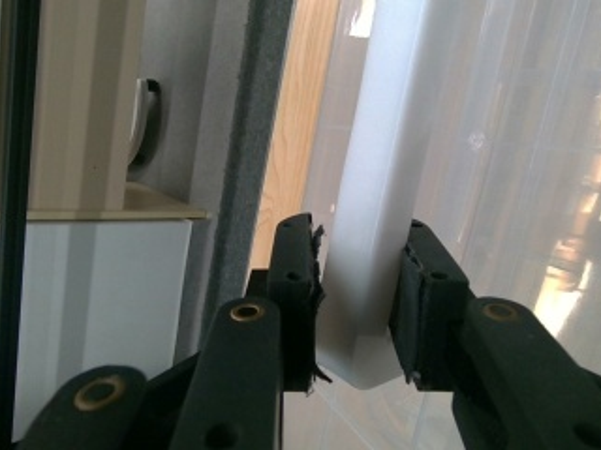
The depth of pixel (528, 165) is 11.2 in.
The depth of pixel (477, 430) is 2.6 in.
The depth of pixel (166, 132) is 67.6 in.
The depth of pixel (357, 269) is 3.6 in.
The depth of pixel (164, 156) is 68.5 in.
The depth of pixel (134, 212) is 53.2 in.
